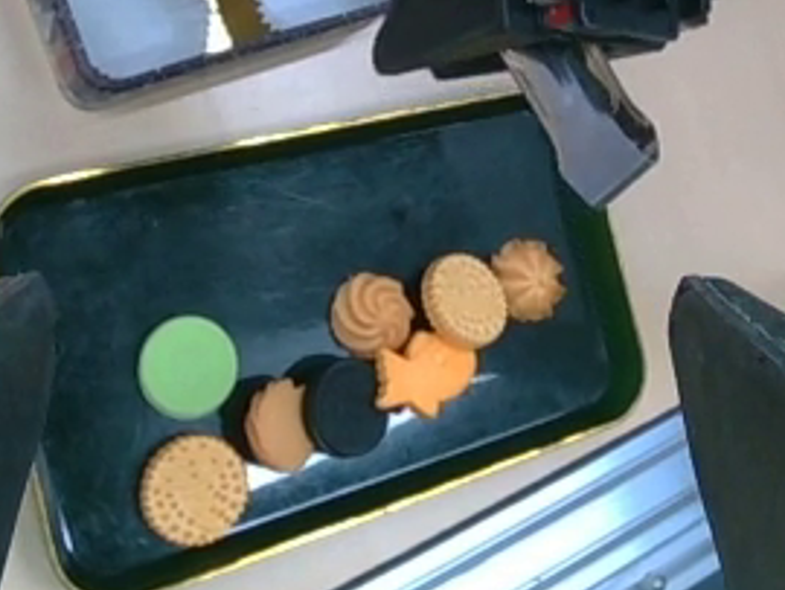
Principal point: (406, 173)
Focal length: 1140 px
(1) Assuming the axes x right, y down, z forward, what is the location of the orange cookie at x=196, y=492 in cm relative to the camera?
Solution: (-9.2, 13.9, 49.6)
